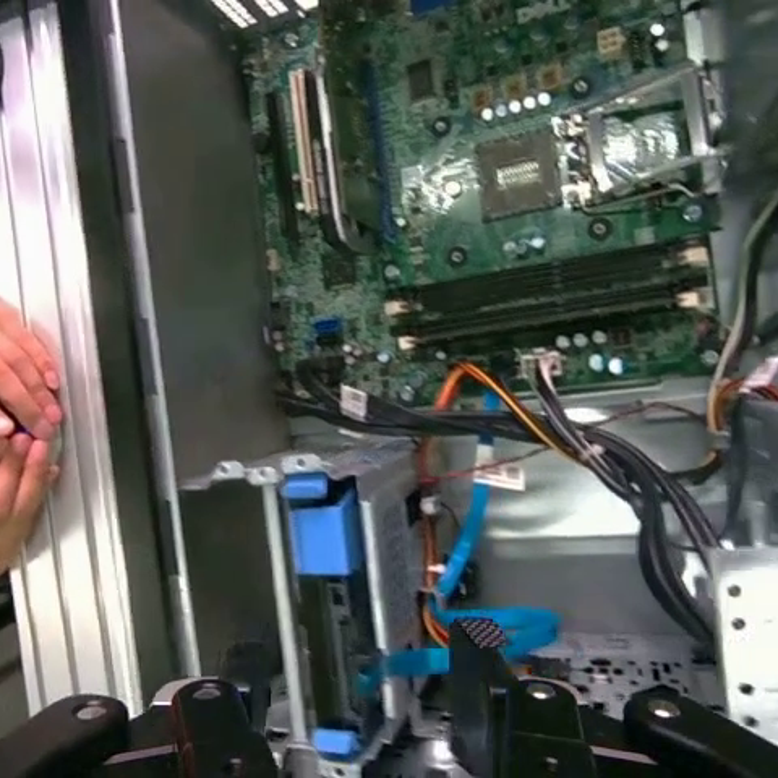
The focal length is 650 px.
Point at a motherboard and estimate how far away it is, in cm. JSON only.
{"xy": [444, 226], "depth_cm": 36.7}
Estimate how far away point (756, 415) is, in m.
0.26
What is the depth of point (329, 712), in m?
0.26
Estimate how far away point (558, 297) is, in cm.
33.9
